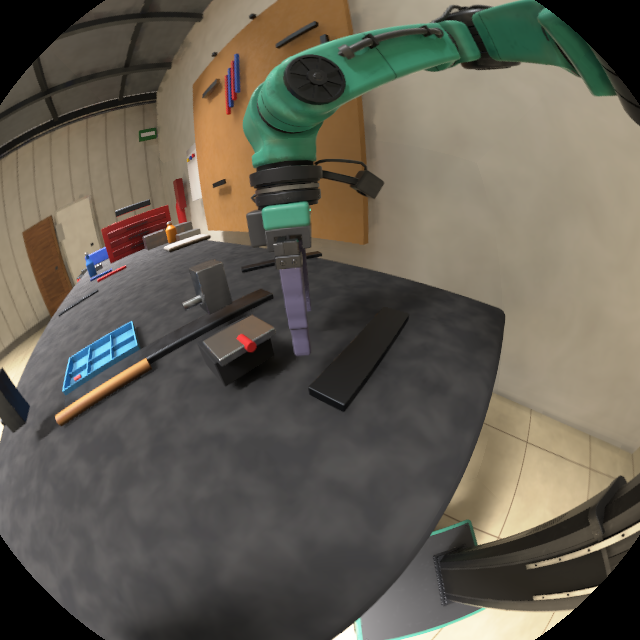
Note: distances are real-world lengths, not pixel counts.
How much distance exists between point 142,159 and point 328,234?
5849mm

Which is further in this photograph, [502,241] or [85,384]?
[502,241]

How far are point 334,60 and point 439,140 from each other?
1192 mm

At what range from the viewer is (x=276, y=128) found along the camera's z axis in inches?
5.37

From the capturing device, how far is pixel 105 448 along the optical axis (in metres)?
0.178

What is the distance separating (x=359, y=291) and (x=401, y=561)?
0.468 m

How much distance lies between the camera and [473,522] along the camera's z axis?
0.585 m

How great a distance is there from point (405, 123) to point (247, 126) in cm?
124.8

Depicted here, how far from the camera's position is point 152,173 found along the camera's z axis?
150.61 inches

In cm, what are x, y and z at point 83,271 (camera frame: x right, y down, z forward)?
(-278.9, -57.2, 167.6)

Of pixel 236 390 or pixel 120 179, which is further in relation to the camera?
pixel 120 179

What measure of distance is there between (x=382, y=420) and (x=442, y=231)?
1174mm

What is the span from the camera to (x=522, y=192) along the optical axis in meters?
0.663

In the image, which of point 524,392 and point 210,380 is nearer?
point 210,380

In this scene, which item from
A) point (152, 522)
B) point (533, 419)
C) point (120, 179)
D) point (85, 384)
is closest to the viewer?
point (152, 522)

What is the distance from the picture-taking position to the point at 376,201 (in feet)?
4.091

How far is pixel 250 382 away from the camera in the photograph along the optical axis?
0.290 meters

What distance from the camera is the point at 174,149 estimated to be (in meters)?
2.956

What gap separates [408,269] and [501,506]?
1.426 meters

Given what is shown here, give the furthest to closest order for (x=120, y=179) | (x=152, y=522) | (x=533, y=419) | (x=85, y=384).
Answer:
1. (x=120, y=179)
2. (x=533, y=419)
3. (x=85, y=384)
4. (x=152, y=522)

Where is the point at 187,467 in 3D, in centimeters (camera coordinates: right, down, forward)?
(-13.9, 15.5, 18.2)

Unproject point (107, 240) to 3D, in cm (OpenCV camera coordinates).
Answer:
(-188.3, -70.5, 136.0)

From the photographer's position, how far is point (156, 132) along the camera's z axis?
3.198m
